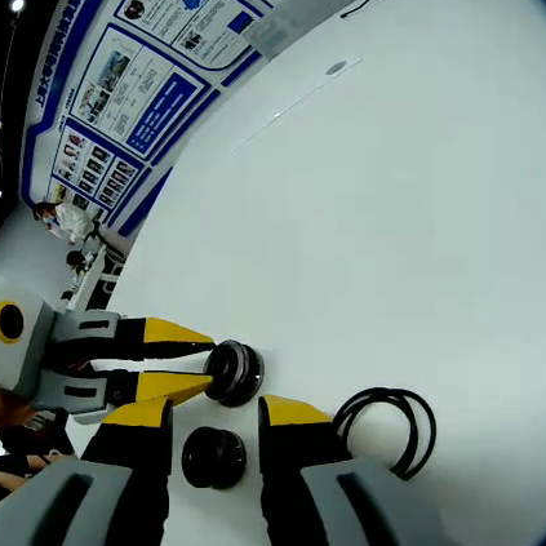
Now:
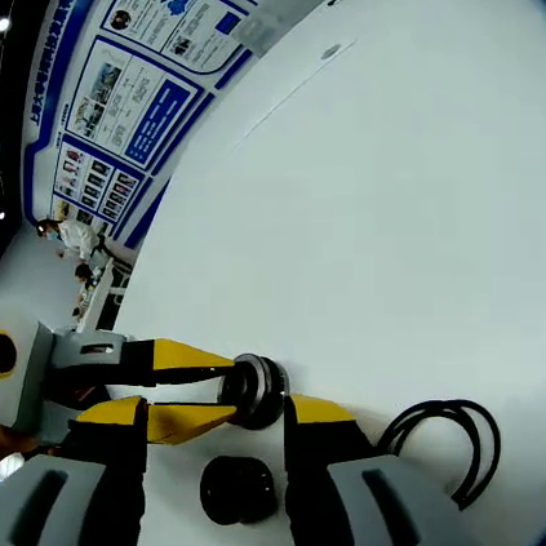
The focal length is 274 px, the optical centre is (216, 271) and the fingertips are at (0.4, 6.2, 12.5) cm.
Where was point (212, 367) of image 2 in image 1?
[194, 342]
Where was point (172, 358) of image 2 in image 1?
[160, 333]
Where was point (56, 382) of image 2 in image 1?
[55, 355]
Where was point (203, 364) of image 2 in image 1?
[187, 339]
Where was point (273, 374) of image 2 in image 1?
[251, 360]
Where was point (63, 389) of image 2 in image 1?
[61, 361]
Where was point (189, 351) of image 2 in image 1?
[176, 329]
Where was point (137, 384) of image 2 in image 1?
[127, 358]
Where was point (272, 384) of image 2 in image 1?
[249, 367]
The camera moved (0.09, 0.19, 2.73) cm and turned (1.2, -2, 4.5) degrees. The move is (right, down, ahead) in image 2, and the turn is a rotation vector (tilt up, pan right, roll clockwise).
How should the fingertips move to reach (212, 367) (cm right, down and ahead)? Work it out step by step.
In image 1: (194, 342)
Lens distortion: too large to triangulate
Estimated depth ≈ 14.2 cm
Right of the camera ≈ -0.2 cm
Down from the camera ≈ 5.2 cm
From the fingertips = (right, down, depth) - fingertips = (-0.2, 5.2, 14.2) - (0.4, 6.2, 12.5) = (-0.6, -1.0, 1.7) cm
Between the fingers? no
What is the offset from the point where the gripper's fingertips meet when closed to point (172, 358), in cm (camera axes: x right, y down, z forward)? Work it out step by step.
In image 1: (160, 333)
Lens distortion: too large to triangulate
Estimated depth ≈ 14.6 cm
Right of the camera ≈ -2.4 cm
Down from the camera ≈ 4.8 cm
From the fingertips = (right, down, depth) - fingertips = (-2.4, 4.8, 14.6) - (0.4, 6.2, 12.5) = (-2.8, -1.4, 2.1) cm
Between the fingers? no
